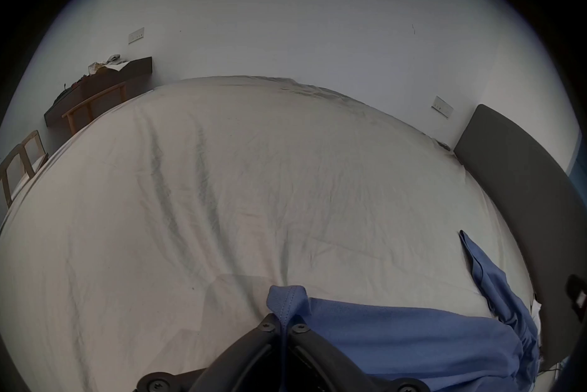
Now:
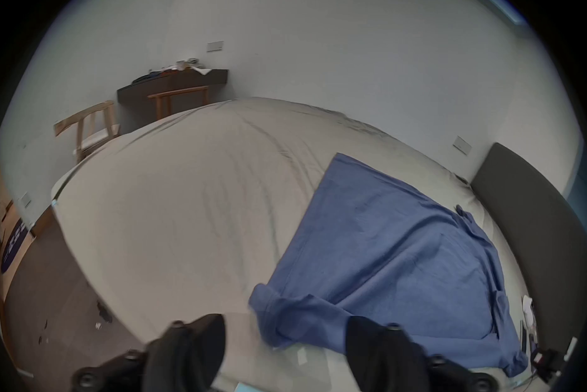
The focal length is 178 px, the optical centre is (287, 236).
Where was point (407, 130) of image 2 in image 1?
[375, 91]
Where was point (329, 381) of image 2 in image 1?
out of view
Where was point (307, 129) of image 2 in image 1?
[222, 105]
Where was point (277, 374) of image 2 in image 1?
out of view
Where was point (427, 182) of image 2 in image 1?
[419, 162]
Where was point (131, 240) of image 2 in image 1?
out of view
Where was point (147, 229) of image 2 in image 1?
out of view
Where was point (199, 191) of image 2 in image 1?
out of view
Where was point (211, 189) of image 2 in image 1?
out of view
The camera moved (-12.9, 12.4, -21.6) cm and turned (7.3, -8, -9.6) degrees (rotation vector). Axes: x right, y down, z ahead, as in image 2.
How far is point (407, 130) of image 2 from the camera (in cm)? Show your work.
Same point in image 1: (375, 91)
Lens distortion: too large to triangulate
Depth by eye ≈ 97.9 cm
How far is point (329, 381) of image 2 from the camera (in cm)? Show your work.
Same point in image 1: out of view, so can't triangulate
Depth by eye ≈ 12.8 cm
